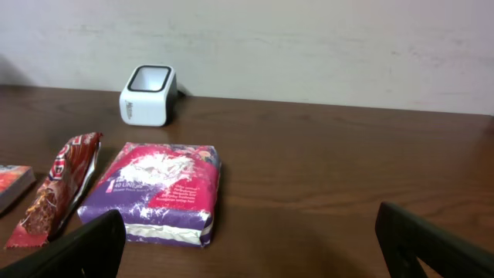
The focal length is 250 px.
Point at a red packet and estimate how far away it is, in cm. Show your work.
Pixel: (59, 193)
Endpoints: (27, 246), (93, 133)
Size in pixels = sqrt((93 - 27)^2 + (246 - 133)^2) = 131 px
Actual size ≈ 14.2 cm
Depth = focal length * actual size / size in pixels = 250 * 14.2 / 131 = 27.1 cm
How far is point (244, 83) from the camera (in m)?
0.573
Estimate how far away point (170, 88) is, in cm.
47.5
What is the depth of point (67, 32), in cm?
53.2
